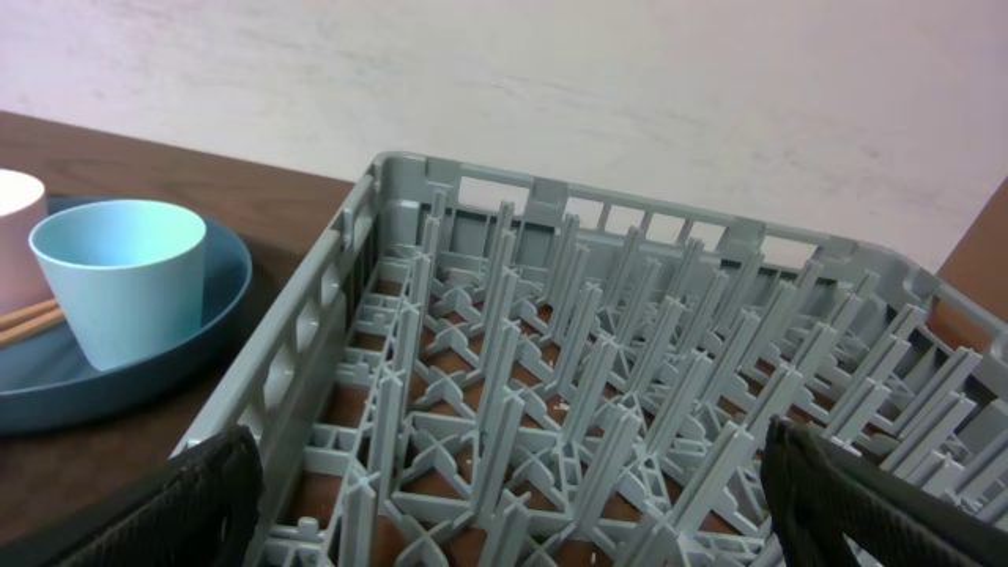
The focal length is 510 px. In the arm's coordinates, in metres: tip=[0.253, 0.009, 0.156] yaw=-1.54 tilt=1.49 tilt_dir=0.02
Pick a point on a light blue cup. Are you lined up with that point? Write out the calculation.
Light blue cup: pixel (117, 249)
Where the gripper would land if lowered straight down: below the image
Offset right in the image ≈ -0.210 m
Offset up in the image ≈ 0.195 m
Image right, in the arm's axes = (cos(yaw), sin(yaw)) = (cos(-1.54), sin(-1.54)) = (0.031, -1.000)
Image up, in the arm's axes = (-sin(yaw), cos(yaw)) = (1.000, 0.031)
Move = offset right × image right + offset up × image up = -0.210 × (0.031, -1.000) + 0.195 × (1.000, 0.031) = (0.188, 0.216) m
Goal = tip + move = (0.253, 0.009) + (0.188, 0.216) = (0.441, 0.225) m
Distance to move = √(0.188² + 0.216²) = 0.286 m
Lined up (within 0.02 m)? 0.286 ≥ 0.02, so no
